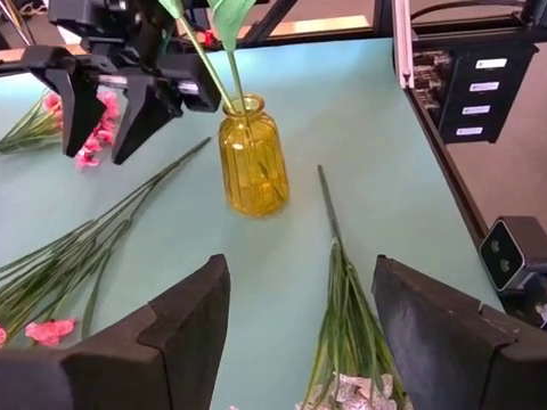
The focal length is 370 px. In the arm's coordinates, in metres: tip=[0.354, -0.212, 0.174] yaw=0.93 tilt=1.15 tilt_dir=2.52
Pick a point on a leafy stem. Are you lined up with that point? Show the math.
Leafy stem: pixel (211, 71)
Going straight down, the gripper lands: below the image
Error right in the image ≈ -0.059 m
Error up in the image ≈ 0.230 m
Image right, in the arm's axes = (cos(yaw), sin(yaw)) = (cos(0.93), sin(0.93)) = (0.598, 0.802)
Image up, in the arm's axes = (-sin(yaw), cos(yaw)) = (-0.802, 0.598)
Move = error right × image right + error up × image up = -0.059 × (0.598, 0.802) + 0.230 × (-0.802, 0.598) = (-0.220, 0.090) m
New position = tip + move = (0.354, -0.212) + (-0.220, 0.090) = (0.134, -0.122) m
Distance to move = √((-0.220)² + 0.090²) = 0.238 m
Lined up (within 0.02 m)? 0.238 ≥ 0.02, so no
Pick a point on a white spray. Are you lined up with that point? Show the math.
White spray: pixel (341, 284)
Going straight down, the gripper lands: below the image
Error right in the image ≈ 0.039 m
Error up in the image ≈ 0.101 m
Image right, in the arm's axes = (cos(yaw), sin(yaw)) = (cos(0.93), sin(0.93)) = (0.598, 0.802)
Image up, in the arm's axes = (-sin(yaw), cos(yaw)) = (-0.802, 0.598)
Move = error right × image right + error up × image up = 0.039 × (0.598, 0.802) + 0.101 × (-0.802, 0.598) = (-0.058, 0.092) m
New position = tip + move = (0.354, -0.212) + (-0.058, 0.092) = (0.296, -0.120) m
Distance to move = √((-0.058)² + 0.092²) = 0.109 m
Lined up (within 0.02 m)? 0.109 ≥ 0.02, so no
